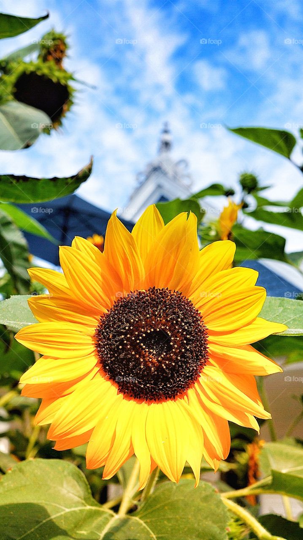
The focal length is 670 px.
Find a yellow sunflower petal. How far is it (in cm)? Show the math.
Pixel: (141, 443)
Opposite edges: (140, 404), (144, 486)
Size in the image = sqrt((144 - 140)^2 + (486 - 404)^2) = 82 px
True size: about 5.1 cm
Depth = focal length * true size / size in the image = 670 * 5.1 / 82 = 41.7 cm
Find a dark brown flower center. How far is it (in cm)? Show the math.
Pixel: (152, 344)
Opposite edges: (134, 292), (171, 398)
Size in the image = sqrt((171 - 134)^2 + (398 - 292)^2) = 112 px
True size: about 7.4 cm
Depth = focal length * true size / size in the image = 670 * 7.4 / 112 = 44.3 cm
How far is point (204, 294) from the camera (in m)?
0.441
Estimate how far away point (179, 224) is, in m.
0.436
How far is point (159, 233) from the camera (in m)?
0.436
